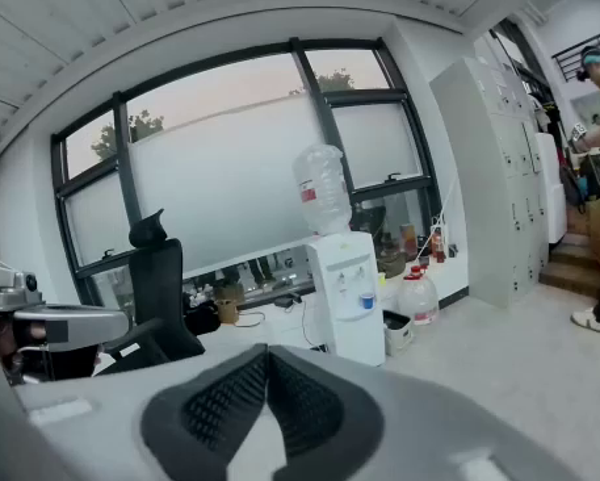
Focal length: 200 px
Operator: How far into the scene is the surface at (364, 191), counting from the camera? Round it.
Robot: 5 ft
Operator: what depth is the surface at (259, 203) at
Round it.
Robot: 5 ft
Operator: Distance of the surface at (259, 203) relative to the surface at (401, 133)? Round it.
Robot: 5 ft
